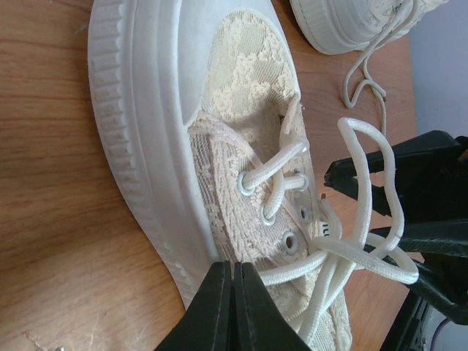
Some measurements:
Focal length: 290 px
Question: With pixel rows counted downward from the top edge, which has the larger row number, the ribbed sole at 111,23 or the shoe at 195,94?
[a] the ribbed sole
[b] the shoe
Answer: b

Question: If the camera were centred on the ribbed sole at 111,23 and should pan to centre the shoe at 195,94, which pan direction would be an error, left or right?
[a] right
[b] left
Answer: b

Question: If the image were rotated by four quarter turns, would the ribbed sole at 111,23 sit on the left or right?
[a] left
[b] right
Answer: a

